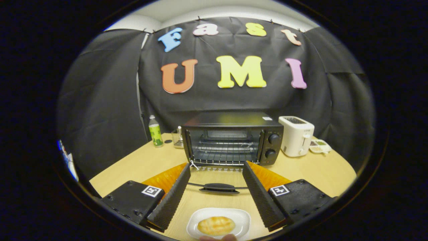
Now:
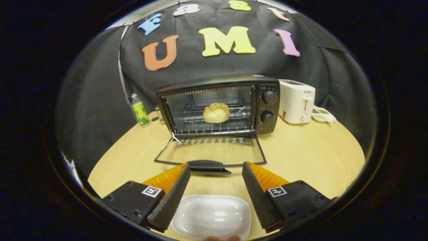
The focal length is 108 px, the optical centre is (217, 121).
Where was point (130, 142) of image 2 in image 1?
[144, 160]
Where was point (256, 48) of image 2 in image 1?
[267, 82]
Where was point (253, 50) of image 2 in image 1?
[264, 84]
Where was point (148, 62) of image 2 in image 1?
[166, 83]
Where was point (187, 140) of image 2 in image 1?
[203, 167]
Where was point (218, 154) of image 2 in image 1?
[229, 180]
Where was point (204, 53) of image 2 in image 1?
[219, 84]
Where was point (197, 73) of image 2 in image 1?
[211, 103]
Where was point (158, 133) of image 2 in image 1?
[172, 156]
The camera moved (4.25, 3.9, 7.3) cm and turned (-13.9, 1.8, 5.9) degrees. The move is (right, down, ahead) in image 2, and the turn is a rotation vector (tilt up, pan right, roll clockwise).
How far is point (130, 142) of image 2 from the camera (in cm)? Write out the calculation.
In image 1: (144, 160)
Lens distortion: too large to triangulate
Depth by eye ≈ 36.4 cm
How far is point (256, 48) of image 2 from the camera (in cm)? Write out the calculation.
In image 1: (267, 82)
Lens distortion: too large to triangulate
Depth by eye ≈ 50.6 cm
